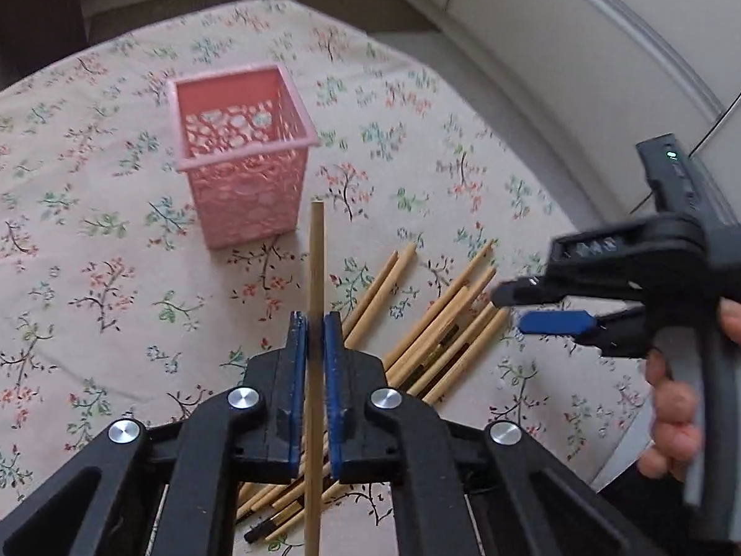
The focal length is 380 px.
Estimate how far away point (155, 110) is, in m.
0.33
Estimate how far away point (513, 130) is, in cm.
81.6
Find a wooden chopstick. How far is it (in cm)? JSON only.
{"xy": [374, 287], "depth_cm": 26.9}
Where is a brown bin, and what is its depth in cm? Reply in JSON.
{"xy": [30, 1], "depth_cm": 53.0}
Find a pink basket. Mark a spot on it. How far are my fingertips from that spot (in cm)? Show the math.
Where the fingertips would meet: at (317, 329), depth ≈ 13.1 cm
Pink basket: at (243, 127), depth ≈ 25.8 cm
Forward = object depth - fingertip depth = 25.8 - 13.1 = 12.7 cm
Right of the fingertips ≈ -5.2 cm
Down from the fingertips ≈ -10.6 cm
Distance = sqrt(forward^2 + right^2 + down^2) = sqrt(12.7^2 + (-5.2)^2 + (-10.6)^2) = 17.3 cm
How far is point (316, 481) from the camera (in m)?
0.12
